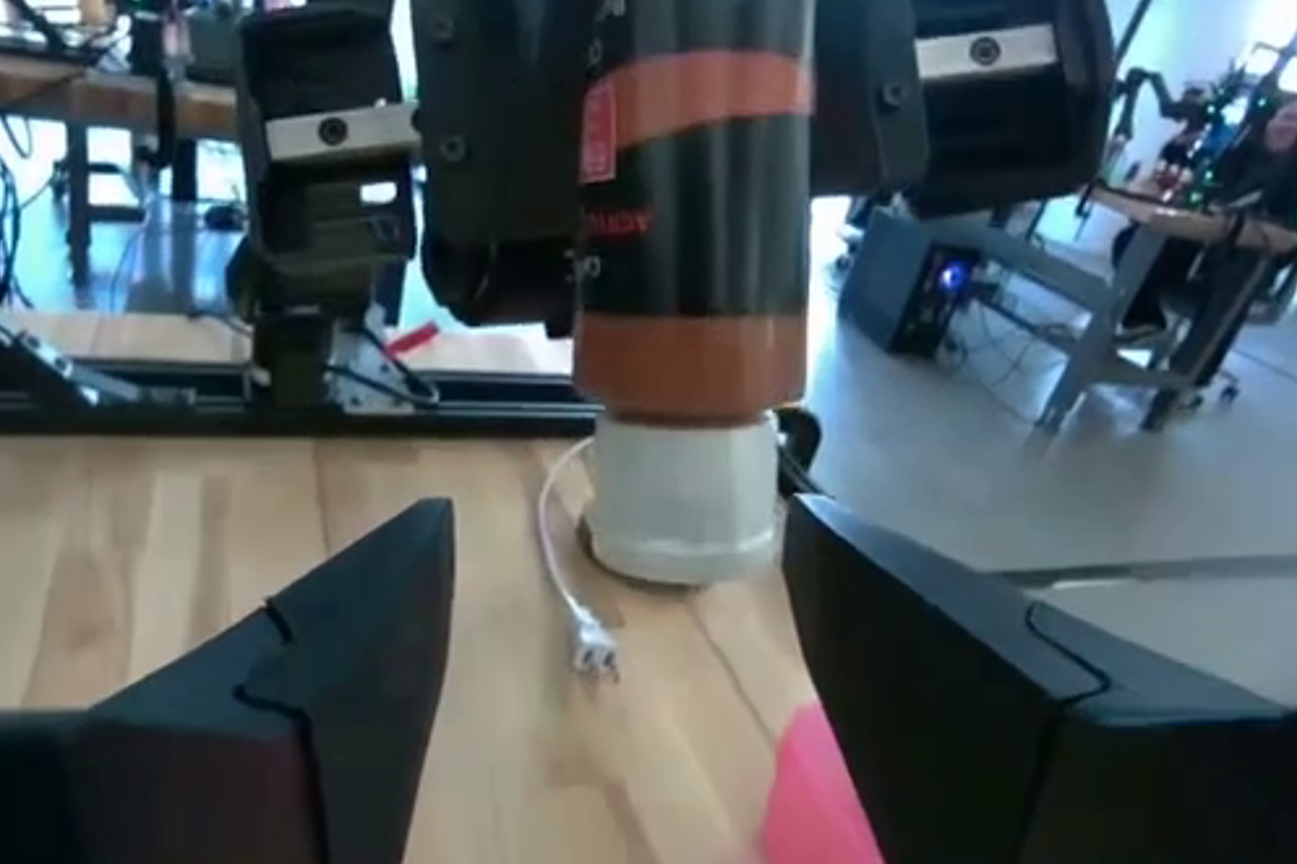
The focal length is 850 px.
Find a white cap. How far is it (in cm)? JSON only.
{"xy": [682, 497], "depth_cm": 11.6}
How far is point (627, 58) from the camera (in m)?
0.108
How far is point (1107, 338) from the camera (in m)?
2.997
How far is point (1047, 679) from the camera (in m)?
0.063
